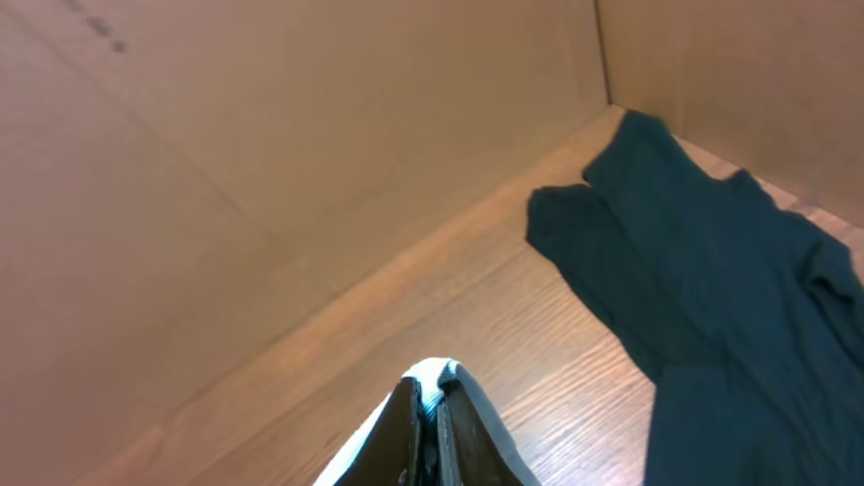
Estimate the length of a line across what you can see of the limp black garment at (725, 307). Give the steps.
Actual size ≈ 28.9 cm
Edges: (629, 354), (847, 249)
Apparent size = sqrt((847 - 629)^2 + (354 - 249)^2) = 242 px
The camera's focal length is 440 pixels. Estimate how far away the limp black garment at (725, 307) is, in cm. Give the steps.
Depth = focal length * actual size / apparent size = 440 * 28.9 / 242 = 52.5 cm
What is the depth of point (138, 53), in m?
0.494
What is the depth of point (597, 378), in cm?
58.6
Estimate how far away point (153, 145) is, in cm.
55.8
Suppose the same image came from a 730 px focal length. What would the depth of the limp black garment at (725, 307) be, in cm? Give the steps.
Depth = focal length * actual size / apparent size = 730 * 28.9 / 242 = 87.2 cm
